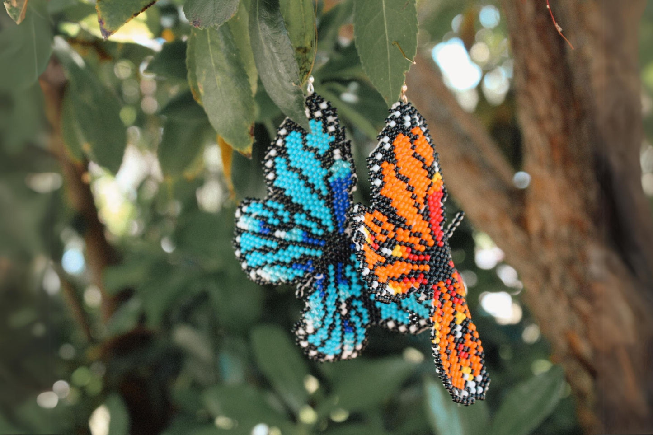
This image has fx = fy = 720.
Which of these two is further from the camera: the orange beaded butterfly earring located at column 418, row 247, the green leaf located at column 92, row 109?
the green leaf
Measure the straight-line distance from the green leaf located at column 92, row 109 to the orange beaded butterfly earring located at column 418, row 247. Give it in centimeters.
13.4 centimetres
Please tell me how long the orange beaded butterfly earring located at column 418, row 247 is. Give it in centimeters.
7.9 centimetres
